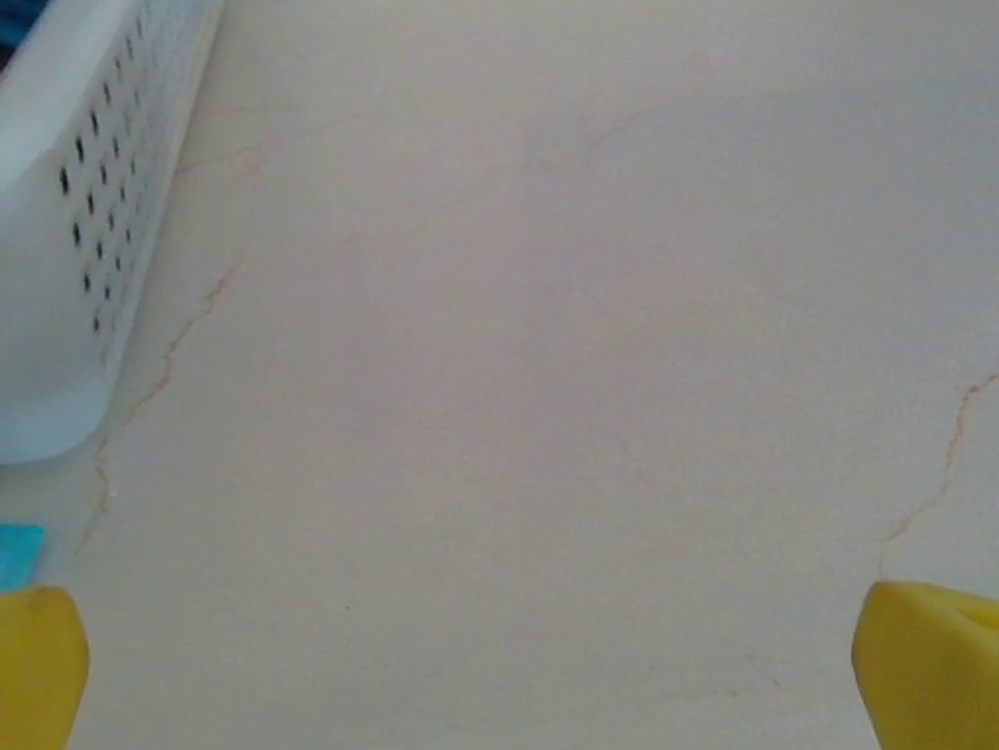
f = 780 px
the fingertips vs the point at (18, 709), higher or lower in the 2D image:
higher
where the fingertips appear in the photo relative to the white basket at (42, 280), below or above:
below
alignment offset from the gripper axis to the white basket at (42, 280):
left 7.7 cm, then up 2.1 cm
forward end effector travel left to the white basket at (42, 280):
6.0 cm
